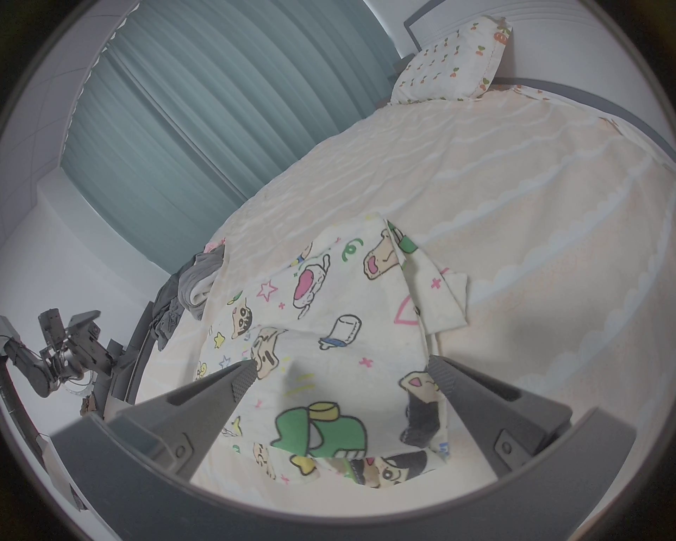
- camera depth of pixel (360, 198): 28.5 cm
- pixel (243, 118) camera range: 101.0 cm
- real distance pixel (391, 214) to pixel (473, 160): 14.5 cm
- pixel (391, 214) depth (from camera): 21.7 cm
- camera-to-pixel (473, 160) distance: 18.8 cm
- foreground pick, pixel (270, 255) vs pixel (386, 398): pixel (386, 398)
